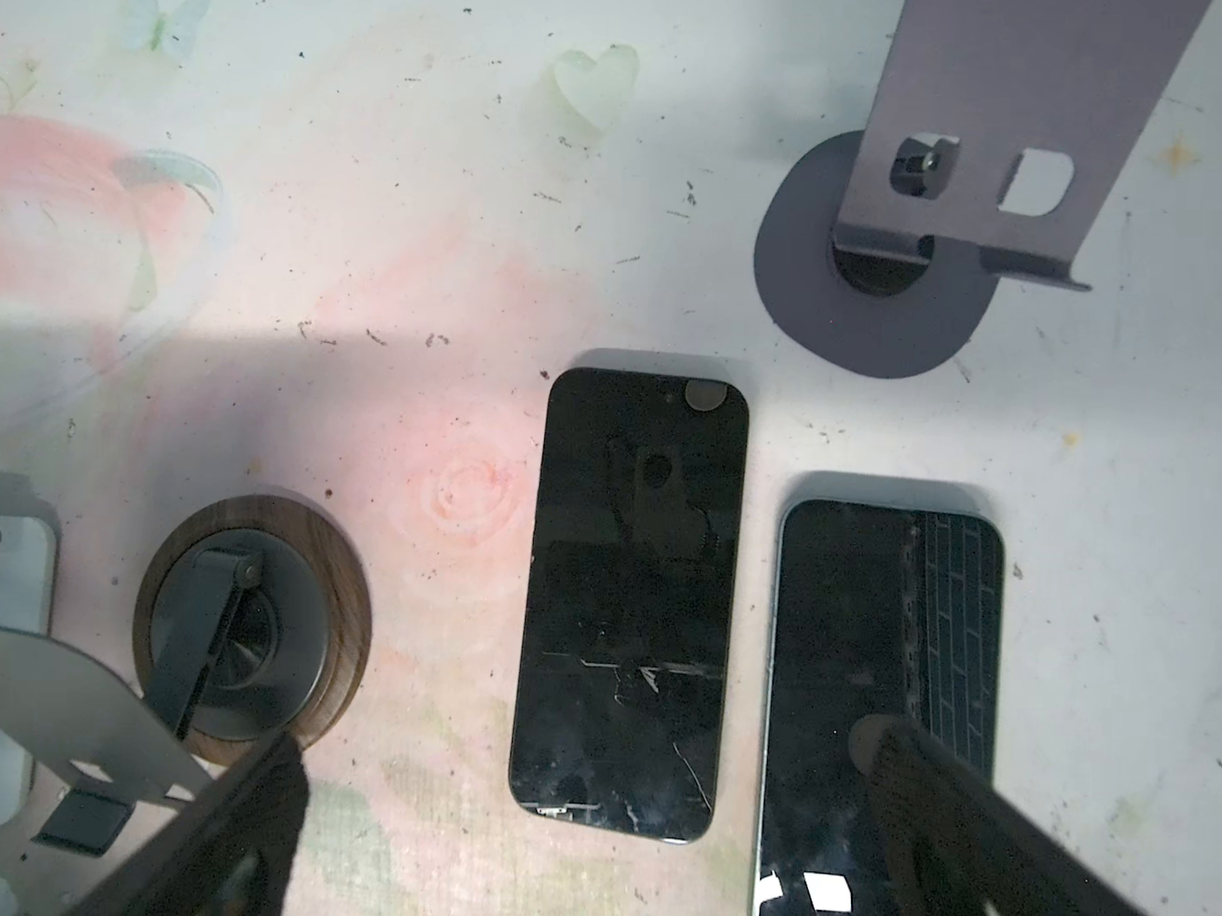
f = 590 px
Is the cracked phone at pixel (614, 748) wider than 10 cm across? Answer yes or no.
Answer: no
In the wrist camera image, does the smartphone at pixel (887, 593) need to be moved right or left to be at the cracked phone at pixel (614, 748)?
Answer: left
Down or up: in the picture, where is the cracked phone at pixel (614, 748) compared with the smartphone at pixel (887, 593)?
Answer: down
